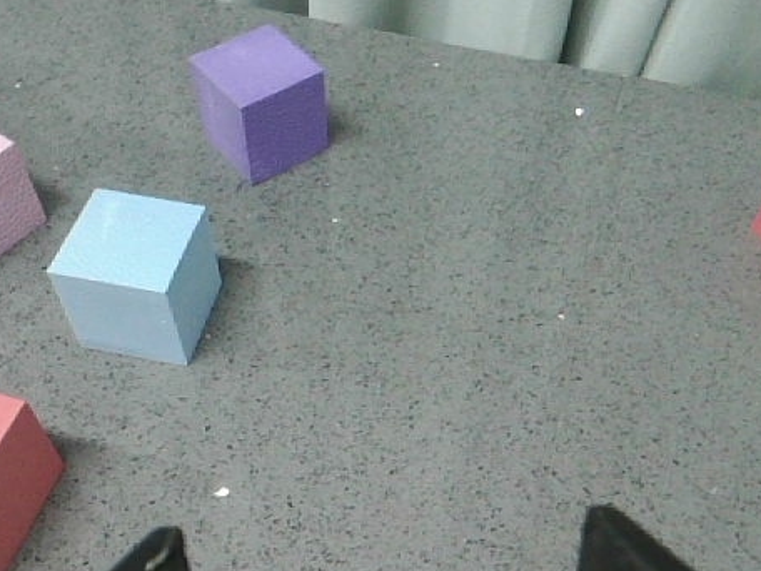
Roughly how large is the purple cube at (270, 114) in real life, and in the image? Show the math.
True size ≈ 8.2 cm
Edge pixels: (238, 38), (291, 165)
Size in pixels = sqrt((291 - 238)^2 + (165 - 38)^2) = 138 px
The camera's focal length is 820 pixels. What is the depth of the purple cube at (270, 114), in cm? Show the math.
Depth = focal length * true size / size in pixels = 820 * 8.2 / 138 = 48.7 cm
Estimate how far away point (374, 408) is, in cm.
42.7
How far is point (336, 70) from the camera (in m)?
0.594
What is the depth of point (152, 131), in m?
0.549
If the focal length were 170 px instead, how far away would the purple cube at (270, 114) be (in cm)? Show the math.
Depth = focal length * true size / size in pixels = 170 * 8.2 / 138 = 10.1 cm
